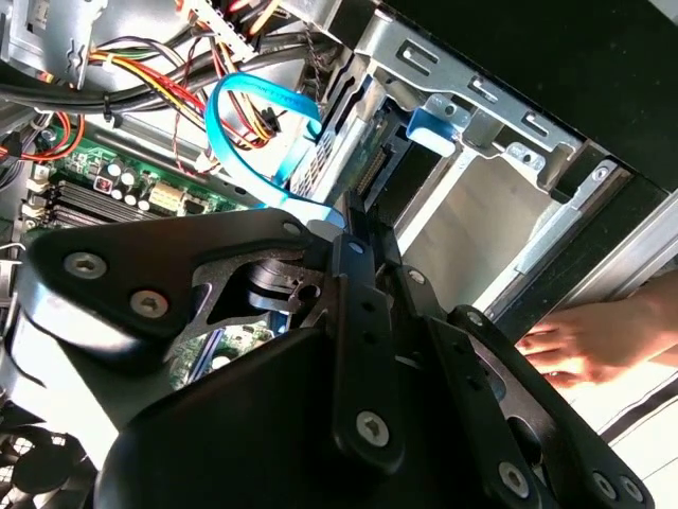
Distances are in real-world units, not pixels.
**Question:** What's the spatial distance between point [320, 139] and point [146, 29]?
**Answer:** 141 mm

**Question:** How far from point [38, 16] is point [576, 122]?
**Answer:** 237 mm

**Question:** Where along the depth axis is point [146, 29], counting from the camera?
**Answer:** 252 mm

